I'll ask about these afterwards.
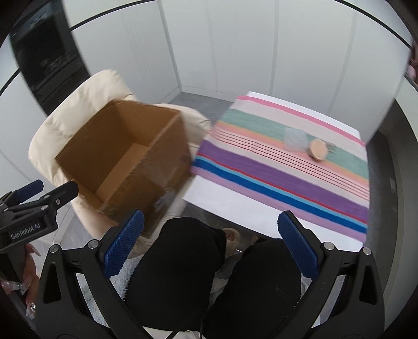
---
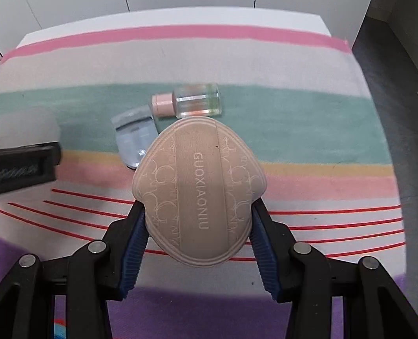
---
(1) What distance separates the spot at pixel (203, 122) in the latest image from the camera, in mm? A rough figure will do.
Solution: 117 mm.
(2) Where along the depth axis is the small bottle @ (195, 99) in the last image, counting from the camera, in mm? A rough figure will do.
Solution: 213 mm, roughly.
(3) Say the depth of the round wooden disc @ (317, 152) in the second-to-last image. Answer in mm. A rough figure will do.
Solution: About 408 mm from the camera.
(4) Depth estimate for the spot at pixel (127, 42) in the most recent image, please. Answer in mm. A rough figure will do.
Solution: Approximately 274 mm.
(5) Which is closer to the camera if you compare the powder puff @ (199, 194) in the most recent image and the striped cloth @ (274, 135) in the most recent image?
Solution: That would be the powder puff.
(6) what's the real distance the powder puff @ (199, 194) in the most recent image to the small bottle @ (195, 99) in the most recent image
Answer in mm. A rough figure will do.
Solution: Around 129 mm, point to point.
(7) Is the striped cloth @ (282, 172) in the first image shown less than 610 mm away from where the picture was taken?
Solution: yes
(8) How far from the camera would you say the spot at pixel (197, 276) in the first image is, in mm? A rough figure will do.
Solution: 230 mm, roughly.
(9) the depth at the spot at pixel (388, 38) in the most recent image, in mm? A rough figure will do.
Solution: 983 mm or so.
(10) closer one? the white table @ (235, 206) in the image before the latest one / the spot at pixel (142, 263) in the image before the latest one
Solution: Closer: the spot at pixel (142, 263) in the image before the latest one
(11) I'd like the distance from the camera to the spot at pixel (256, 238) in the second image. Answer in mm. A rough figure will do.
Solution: The depth is 99 mm.
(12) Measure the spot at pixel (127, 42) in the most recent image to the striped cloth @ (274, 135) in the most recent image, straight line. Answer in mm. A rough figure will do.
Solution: roughly 225 mm
